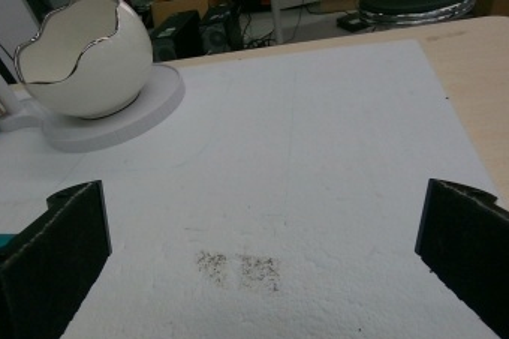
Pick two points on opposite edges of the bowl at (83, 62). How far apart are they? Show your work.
Physical size ~ 12.2 cm
Edge pixels: (29, 91), (144, 29)
Apparent size = sqrt((144 - 29)**2 + (91 - 29)**2) = 131 px
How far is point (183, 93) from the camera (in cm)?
36.6
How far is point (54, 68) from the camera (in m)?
0.355
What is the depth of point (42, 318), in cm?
6.4
